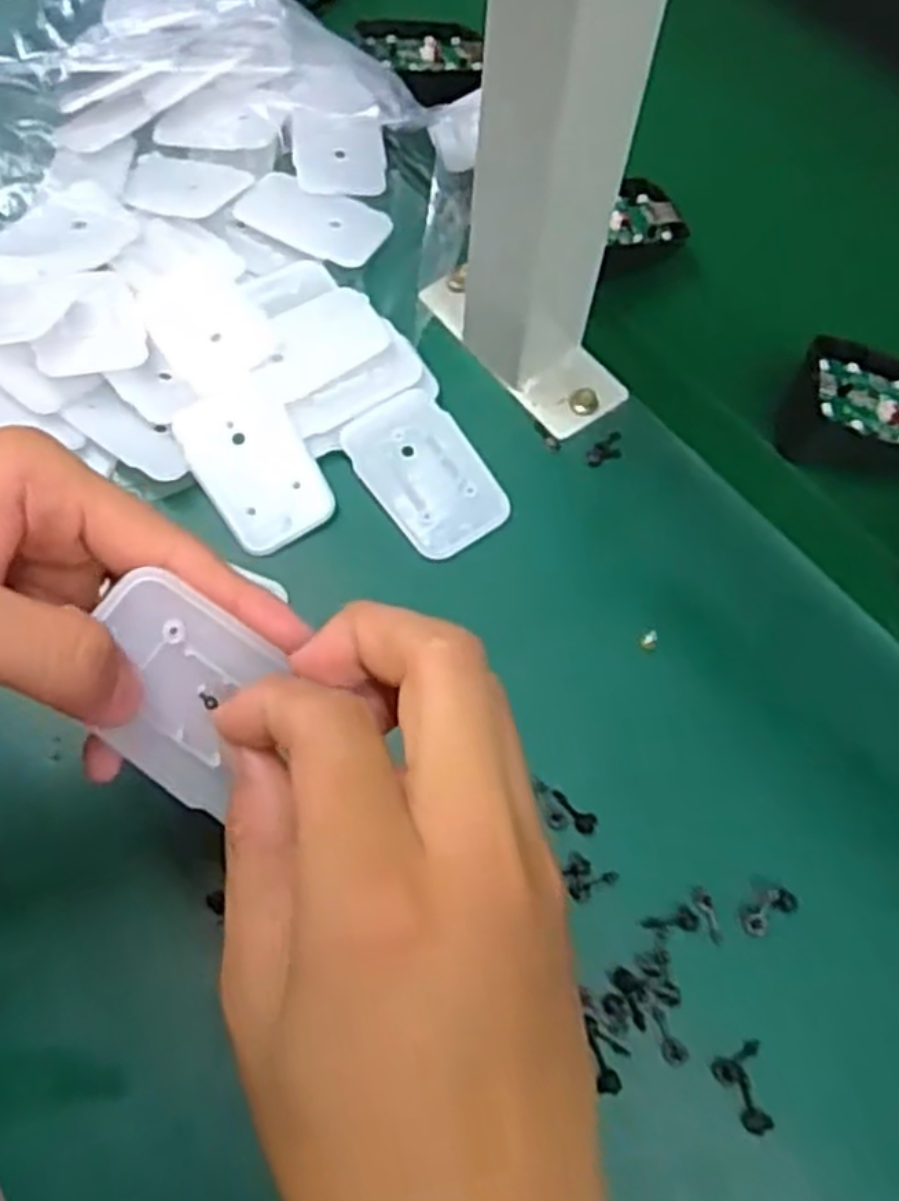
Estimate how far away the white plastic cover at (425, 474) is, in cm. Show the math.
Endpoints: (378, 407), (475, 544)
Physical size ≈ 6.7 cm
Size in the image = √((475 - 378)² + (544 - 407)²) = 168 px
Focal length ≈ 960 px
Depth = focal length · physical size / size in the image = 960 · 6.7 / 168 = 38.3 cm
